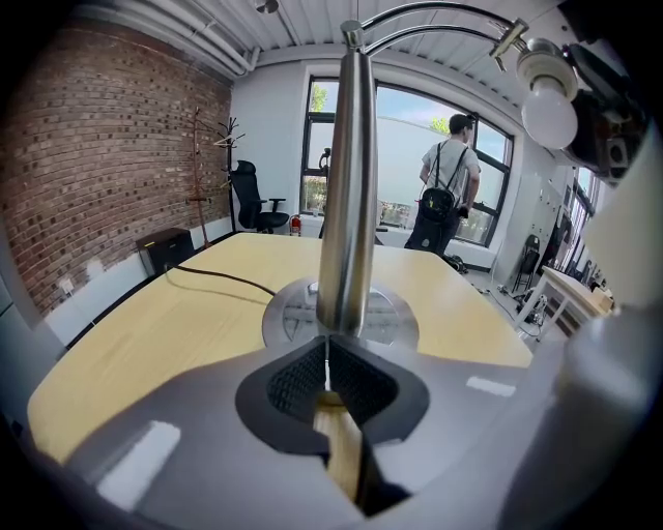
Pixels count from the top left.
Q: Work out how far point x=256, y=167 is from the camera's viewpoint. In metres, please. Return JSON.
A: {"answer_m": 1.93}
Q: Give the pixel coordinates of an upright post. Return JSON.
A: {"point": [346, 186]}
